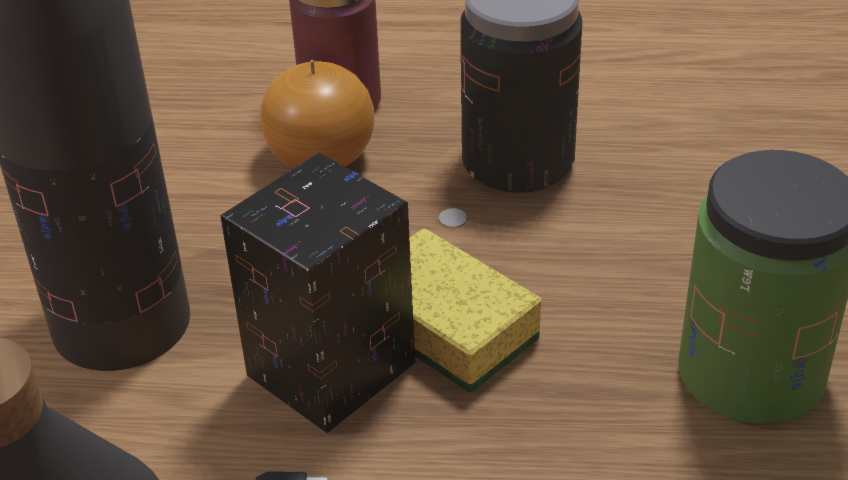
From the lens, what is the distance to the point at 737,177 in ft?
2.344

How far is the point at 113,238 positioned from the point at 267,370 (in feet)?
0.388

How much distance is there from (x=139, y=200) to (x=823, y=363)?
0.395 m

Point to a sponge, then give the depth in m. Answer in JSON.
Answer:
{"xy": [467, 313], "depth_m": 0.792}

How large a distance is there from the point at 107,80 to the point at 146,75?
1.236ft

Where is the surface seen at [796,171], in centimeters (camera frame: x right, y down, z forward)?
(20.1, -3.7, 71.7)

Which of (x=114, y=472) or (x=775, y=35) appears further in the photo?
(x=775, y=35)

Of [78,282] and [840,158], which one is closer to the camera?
[78,282]

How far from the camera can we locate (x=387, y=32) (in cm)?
110.2

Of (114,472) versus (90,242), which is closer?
(114,472)

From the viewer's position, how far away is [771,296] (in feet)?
2.281

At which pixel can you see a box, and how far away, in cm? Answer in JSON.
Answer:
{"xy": [322, 288], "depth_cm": 70.2}

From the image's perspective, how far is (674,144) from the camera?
3.190ft

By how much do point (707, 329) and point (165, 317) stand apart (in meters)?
0.324

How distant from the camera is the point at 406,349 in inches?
31.27

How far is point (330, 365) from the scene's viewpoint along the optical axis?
74.0 cm

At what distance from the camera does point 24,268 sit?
888 millimetres

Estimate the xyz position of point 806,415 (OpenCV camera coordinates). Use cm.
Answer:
(22.2, 10.2, 76.9)

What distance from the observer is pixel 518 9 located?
0.855 metres
